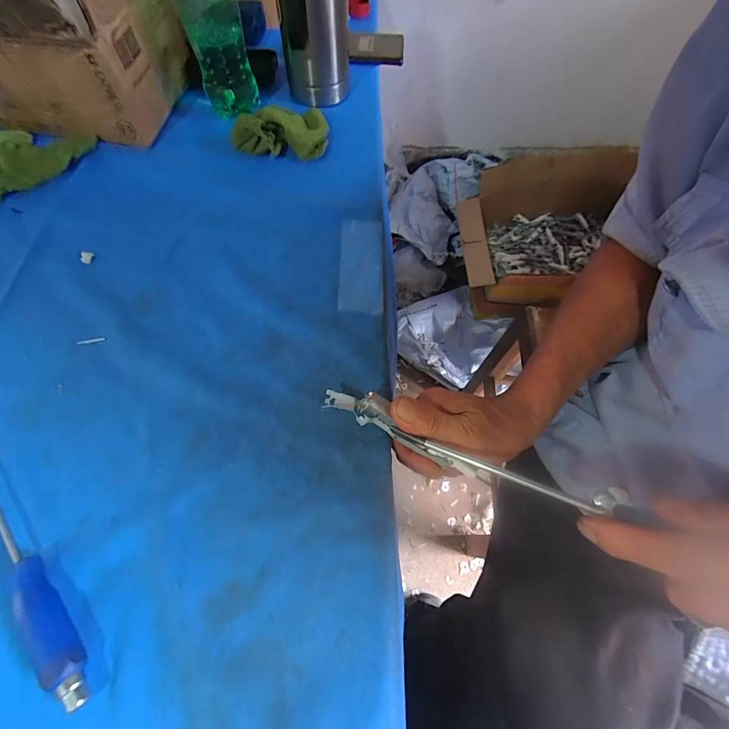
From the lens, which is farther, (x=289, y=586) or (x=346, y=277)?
(x=346, y=277)

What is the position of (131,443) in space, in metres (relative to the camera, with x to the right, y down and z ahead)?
(-0.176, 0.059, 0.263)

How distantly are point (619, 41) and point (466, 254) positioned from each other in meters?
0.541

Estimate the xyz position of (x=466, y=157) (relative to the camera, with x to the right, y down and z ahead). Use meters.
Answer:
(0.270, -0.549, 0.934)

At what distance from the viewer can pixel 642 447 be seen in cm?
27.8

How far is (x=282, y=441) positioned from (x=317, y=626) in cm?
12.0

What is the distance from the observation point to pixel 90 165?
38.4 centimetres

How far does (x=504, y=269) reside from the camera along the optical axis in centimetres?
98.6

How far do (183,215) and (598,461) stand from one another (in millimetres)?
450

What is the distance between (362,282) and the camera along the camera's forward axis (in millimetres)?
333

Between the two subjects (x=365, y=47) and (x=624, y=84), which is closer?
(x=365, y=47)

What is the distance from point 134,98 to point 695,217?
521 mm

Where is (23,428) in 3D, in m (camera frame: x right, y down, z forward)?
(-0.259, 0.049, 0.265)

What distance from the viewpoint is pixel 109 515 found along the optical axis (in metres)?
0.243

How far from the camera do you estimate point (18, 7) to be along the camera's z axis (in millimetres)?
285

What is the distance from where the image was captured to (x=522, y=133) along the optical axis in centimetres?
92.7

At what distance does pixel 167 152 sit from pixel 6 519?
37.7cm

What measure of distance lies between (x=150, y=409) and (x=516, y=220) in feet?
3.500

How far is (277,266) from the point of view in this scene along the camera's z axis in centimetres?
34.8

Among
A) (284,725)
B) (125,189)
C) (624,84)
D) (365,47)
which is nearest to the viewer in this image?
(284,725)

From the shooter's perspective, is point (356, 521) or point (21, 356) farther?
point (21, 356)

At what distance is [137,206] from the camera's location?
356mm

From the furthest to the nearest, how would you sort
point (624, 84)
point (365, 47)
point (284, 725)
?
1. point (624, 84)
2. point (365, 47)
3. point (284, 725)
